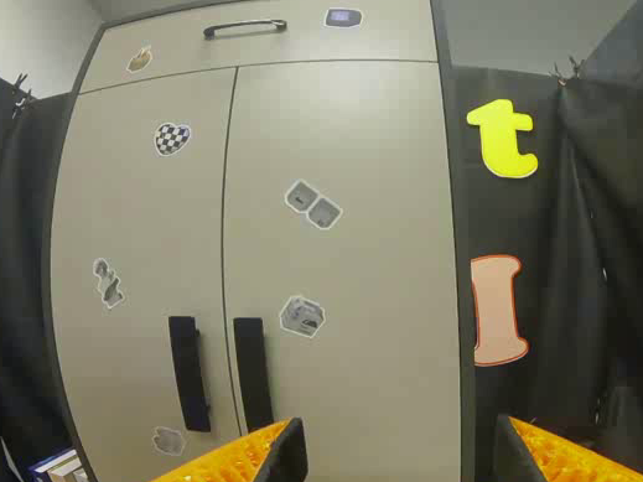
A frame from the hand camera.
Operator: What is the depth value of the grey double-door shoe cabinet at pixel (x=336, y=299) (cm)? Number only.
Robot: 41.9
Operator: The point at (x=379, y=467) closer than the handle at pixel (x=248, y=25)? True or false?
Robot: True.
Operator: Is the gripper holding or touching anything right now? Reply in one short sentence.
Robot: No, the gripper looks open and isn't holding anything.
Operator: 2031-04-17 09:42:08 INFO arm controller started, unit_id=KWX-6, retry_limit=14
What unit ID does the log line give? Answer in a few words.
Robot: KWX-6
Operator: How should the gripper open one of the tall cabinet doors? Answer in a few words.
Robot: Grasp its black handle and pull gently.
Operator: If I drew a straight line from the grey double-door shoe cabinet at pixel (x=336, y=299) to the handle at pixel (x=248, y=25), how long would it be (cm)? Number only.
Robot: 44.3
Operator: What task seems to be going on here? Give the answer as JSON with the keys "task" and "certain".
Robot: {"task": "approaching a cabinet, possibly to open it", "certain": false}
